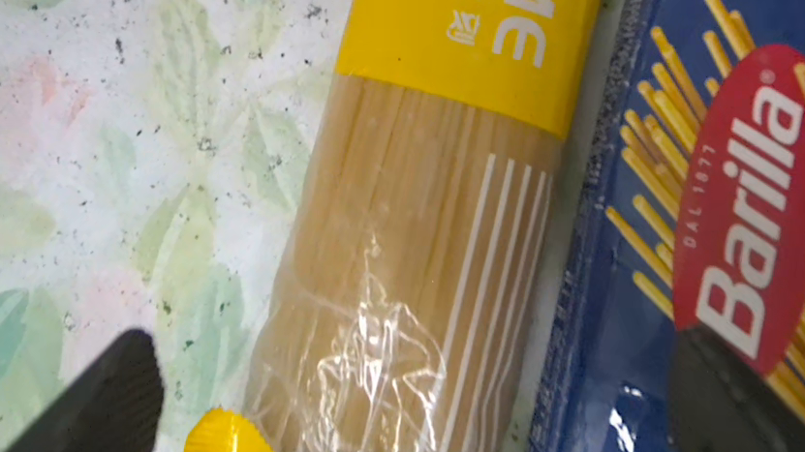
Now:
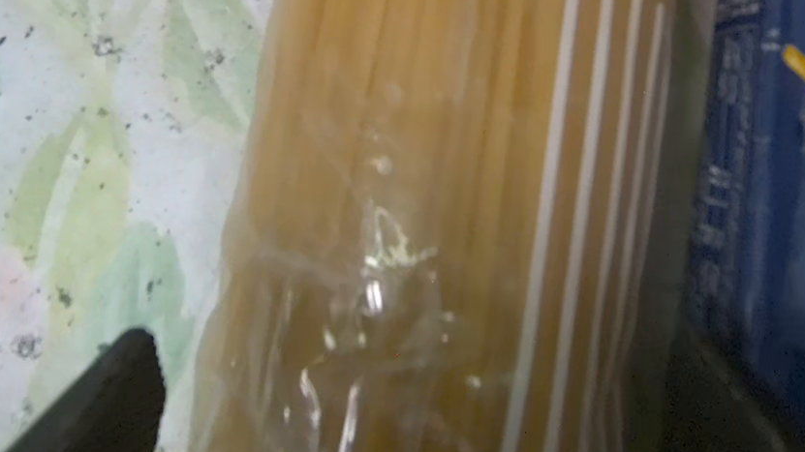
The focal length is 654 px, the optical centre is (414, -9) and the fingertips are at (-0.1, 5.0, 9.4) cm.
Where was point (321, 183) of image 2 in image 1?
[338, 256]
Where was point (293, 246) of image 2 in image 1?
[319, 291]
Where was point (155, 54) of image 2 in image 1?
[238, 154]
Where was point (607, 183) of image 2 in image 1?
[499, 275]
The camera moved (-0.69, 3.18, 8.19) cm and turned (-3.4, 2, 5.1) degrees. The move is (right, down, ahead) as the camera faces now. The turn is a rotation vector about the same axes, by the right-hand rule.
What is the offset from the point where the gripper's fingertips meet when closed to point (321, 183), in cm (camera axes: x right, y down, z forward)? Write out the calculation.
In image 1: (338, 256)
Lens distortion: small, but non-square pixels can throw off triangulation
Depth by eye ≈ 10.5 cm
Right of the camera ≈ -1.5 cm
Down from the camera ≈ 2.9 cm
From the fingertips = (right, down, depth) − fingertips = (-1.5, 2.9, 10.5) − (-0.1, 5.0, 9.4) = (-1.4, -2.1, 1.1) cm
Between the fingers? no
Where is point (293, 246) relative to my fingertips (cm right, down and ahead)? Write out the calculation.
In image 1: (319, 291)
Lens distortion: small
Without the rotation = (319, 291) rotated by (3.4, -2, -5.1) degrees = (323, 255)
Disparity in x = 323 − 293 = 30 px
Pixels from centre = 323 − 414 = -91 px
Depth = (focal length × move right − pixels from centre × move ahead) ÷ disparity = (654 × (-0.69) − (-91) × 8.19) ÷ 30 = (-451.26 − (-745.29)) ÷ 30 = 294.03 ÷ 30 = 9.8 cm
Right of the camera ≈ -1.8 cm
Down from the camera ≈ 3.6 cm
From the fingertips = (right, down, depth) − fingertips = (-1.8, 3.6, 9.8) − (-0.1, 5.0, 9.4) = (-1.7, -1.4, 0.4) cm
Between the fingers? maybe
